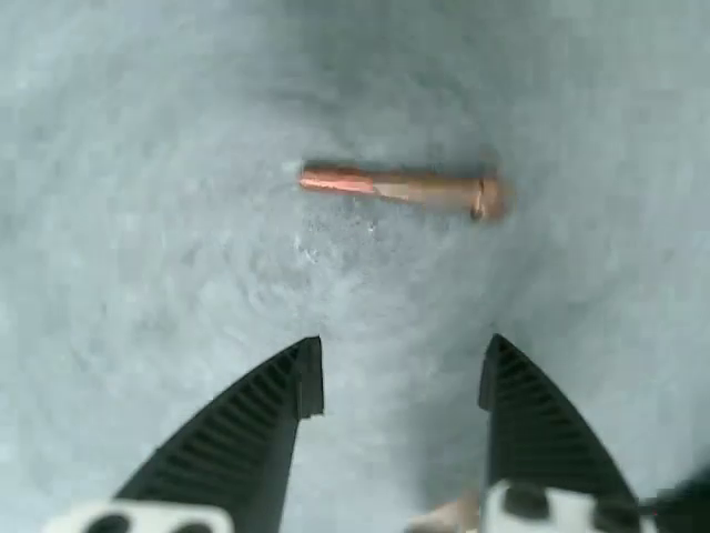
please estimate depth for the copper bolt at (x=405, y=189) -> About 190 mm.
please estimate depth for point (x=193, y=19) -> About 169 mm.
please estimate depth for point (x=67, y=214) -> About 192 mm.
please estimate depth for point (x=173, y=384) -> About 222 mm.
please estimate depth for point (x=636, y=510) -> About 75 mm.
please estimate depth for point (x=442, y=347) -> About 216 mm.
